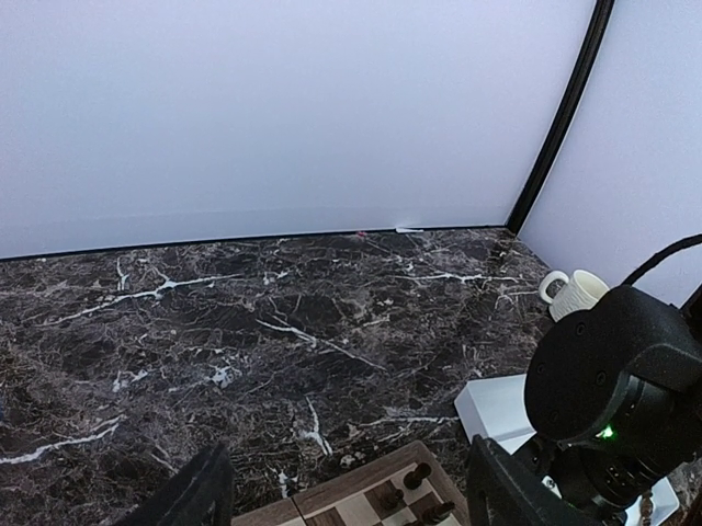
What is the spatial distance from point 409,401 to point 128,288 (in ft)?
1.261

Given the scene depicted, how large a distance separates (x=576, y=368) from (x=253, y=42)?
0.497 metres

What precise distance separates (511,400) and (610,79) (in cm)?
71.5

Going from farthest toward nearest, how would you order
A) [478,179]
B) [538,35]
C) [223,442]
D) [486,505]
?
[478,179], [538,35], [223,442], [486,505]

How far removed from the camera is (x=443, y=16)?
49.6 centimetres

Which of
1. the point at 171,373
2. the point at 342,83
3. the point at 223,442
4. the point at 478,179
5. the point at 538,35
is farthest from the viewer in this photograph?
the point at 478,179

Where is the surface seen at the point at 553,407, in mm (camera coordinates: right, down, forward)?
(89, 60, 133)

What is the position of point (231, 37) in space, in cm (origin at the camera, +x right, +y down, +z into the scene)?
(-14.2, -29.3, 41.2)

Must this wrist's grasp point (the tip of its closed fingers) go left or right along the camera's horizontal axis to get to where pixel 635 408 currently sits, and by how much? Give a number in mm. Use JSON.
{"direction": "right", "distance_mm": 111}

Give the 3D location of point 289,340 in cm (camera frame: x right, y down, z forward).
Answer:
(-6.4, 9.1, 44.6)

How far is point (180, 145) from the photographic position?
476 millimetres

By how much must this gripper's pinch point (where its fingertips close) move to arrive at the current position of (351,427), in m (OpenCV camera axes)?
(0.008, 0.117, 0.277)

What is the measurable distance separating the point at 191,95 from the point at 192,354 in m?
0.331

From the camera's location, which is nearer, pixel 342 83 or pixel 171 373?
pixel 171 373

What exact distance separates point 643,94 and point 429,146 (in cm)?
49.7

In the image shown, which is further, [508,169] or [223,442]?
[508,169]

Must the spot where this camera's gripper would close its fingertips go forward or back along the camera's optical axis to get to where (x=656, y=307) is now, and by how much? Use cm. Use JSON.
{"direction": "forward", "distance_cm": 2.3}

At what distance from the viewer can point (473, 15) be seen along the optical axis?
1.675 feet

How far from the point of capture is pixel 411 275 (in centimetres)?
61.2

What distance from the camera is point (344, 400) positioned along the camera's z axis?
15.57 inches

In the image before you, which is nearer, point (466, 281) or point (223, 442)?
point (223, 442)

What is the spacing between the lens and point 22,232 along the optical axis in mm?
430

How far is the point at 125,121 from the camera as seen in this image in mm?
420

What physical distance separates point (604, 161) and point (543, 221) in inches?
8.86

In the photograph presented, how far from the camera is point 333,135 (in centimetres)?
56.9

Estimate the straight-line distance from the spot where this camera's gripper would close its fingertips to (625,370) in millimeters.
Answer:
103

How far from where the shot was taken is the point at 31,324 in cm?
35.3
